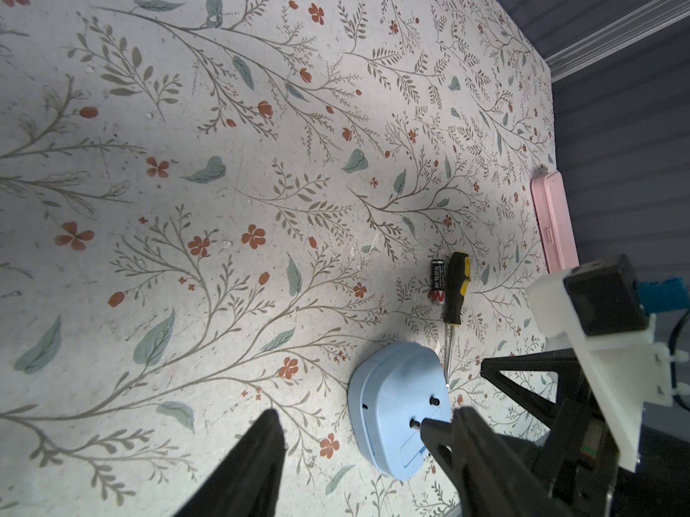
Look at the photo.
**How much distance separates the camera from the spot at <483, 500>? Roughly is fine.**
Somewhere near 7 centimeters.

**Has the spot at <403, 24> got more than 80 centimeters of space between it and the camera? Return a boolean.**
False

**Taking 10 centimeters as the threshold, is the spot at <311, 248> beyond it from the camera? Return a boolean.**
True

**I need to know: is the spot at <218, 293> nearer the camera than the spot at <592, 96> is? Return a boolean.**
True

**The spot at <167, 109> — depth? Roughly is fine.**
Maybe 19 centimeters.

